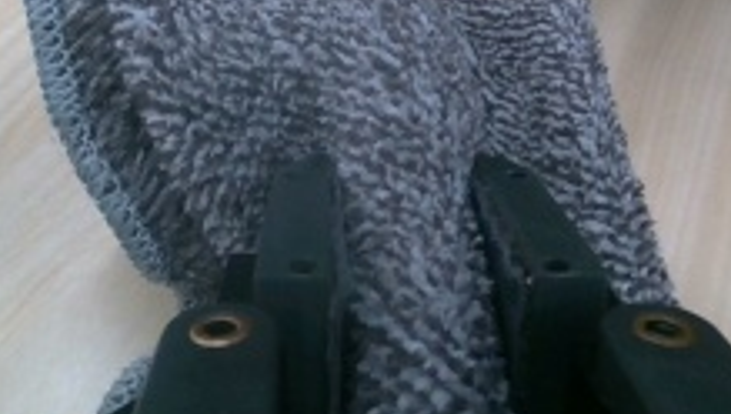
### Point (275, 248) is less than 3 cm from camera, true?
no

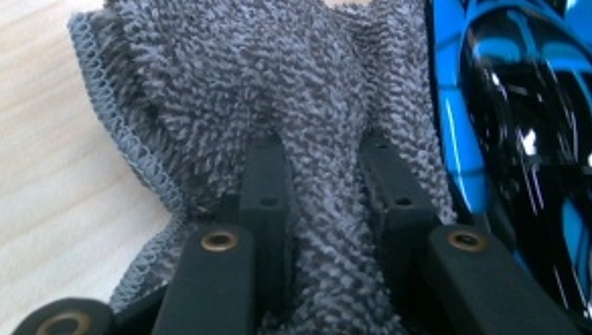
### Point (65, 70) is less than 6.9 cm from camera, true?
no

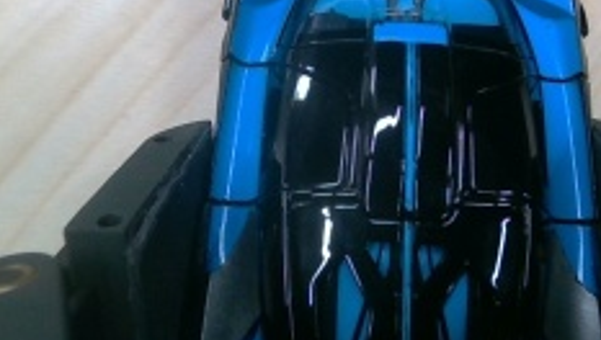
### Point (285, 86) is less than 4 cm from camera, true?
no

